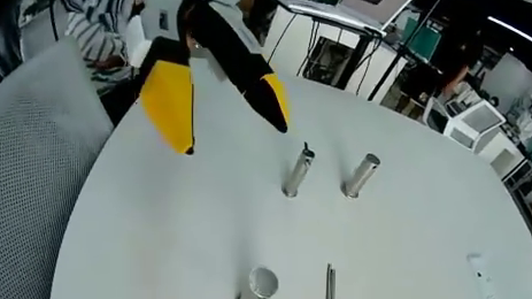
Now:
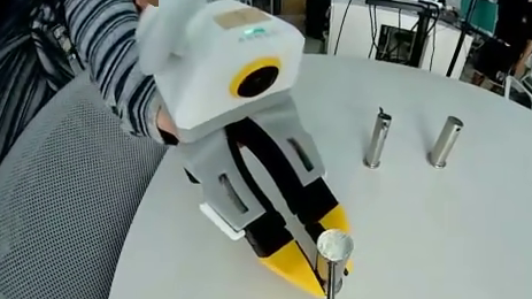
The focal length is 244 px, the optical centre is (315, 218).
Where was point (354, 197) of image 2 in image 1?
[271, 223]
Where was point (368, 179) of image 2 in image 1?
[285, 208]
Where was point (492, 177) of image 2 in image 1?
[401, 207]
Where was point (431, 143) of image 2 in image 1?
[347, 174]
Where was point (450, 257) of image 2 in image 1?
[358, 281]
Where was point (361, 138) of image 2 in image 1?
[282, 166]
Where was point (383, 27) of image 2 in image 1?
[321, 38]
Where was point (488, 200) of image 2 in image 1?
[396, 229]
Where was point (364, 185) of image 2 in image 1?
[281, 213]
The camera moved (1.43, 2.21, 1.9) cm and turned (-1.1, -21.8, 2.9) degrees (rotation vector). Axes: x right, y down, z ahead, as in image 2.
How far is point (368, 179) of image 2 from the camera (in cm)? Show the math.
Match in image 1: (285, 208)
Lens distortion: small
Corrected for the turn = (285, 208) rotated by (1.1, 21.8, -2.9) degrees = (379, 202)
Shift in y = 202 - 179 = 23 px
Pixels from centre = 202 - 218 = -16 px
Depth = (focal length × move down - pixels from centre × move ahead) / shift = (244 × 2.21 - (-16) × 1.9) / 23 = (539.24 - (-30.4)) / 23 = 569.64 / 23 = 24.8 cm
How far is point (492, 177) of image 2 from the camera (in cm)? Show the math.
Match in image 1: (401, 207)
Lens distortion: too large to triangulate
Estimated depth ≈ 26.8 cm
